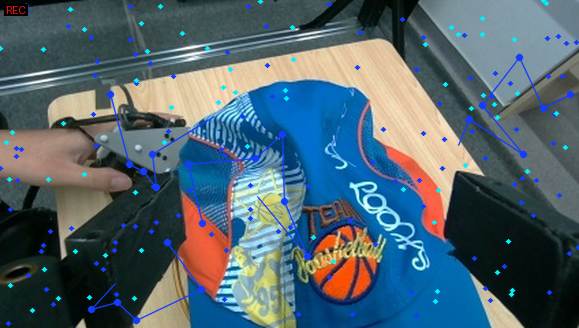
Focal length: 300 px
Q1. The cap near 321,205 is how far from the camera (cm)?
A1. 11.8 centimetres

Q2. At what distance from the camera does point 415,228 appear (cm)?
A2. 14.6 centimetres

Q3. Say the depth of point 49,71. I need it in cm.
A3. 116.8 centimetres

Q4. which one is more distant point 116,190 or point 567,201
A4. Point 567,201

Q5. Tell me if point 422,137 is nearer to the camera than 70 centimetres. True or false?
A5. True

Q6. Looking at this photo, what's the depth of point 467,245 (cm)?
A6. 8.4 centimetres

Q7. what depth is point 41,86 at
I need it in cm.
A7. 116.0 centimetres

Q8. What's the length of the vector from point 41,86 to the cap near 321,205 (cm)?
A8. 147.0 centimetres

